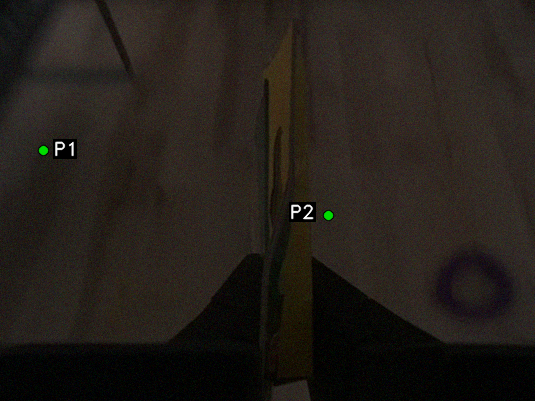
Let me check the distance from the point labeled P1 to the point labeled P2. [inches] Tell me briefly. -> The distance is about 11.3 in.
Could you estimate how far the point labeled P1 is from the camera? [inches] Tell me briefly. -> Estimated at 13.7 in.
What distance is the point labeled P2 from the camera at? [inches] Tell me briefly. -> Around 12.1 in.
